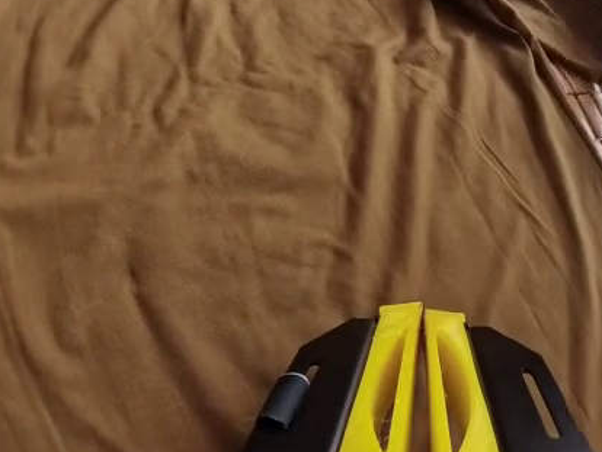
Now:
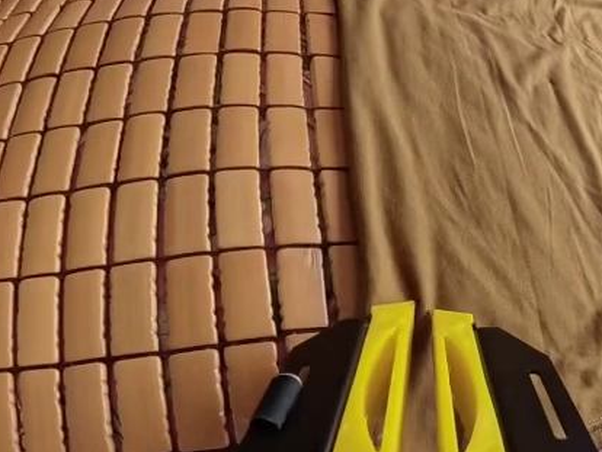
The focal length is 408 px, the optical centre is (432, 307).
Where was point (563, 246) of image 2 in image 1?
out of view
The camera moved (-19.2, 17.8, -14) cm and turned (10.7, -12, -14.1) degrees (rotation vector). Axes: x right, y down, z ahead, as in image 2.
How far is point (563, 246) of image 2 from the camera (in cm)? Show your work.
Same point in image 1: out of view, so can't triangulate
Depth by eye ≈ 26.2 cm
